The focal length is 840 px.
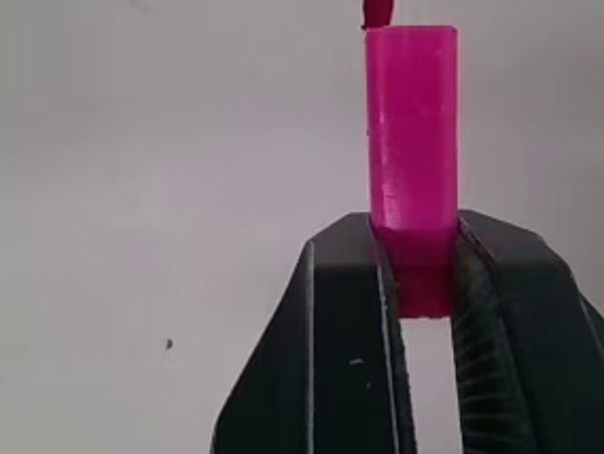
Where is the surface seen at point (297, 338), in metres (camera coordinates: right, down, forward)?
(0.000, 0.010, 0.073)

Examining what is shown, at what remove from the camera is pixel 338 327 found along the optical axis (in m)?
0.072

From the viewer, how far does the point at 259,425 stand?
0.066m

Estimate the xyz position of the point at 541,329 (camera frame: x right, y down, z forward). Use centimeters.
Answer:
(2.0, 0.9, 7.0)

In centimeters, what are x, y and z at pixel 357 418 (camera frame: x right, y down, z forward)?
(0.4, 1.5, 6.4)

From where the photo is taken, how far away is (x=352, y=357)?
2.72 inches

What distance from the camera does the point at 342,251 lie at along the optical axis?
0.088 m

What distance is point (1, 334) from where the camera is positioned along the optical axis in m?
0.188

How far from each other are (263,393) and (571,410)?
2.4 cm

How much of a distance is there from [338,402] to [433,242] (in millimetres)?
34

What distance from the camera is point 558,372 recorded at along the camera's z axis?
0.067 m

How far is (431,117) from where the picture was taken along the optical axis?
0.094 m

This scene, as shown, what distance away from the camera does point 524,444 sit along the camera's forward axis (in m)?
0.063

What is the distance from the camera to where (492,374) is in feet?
0.236

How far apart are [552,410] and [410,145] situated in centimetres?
3.9
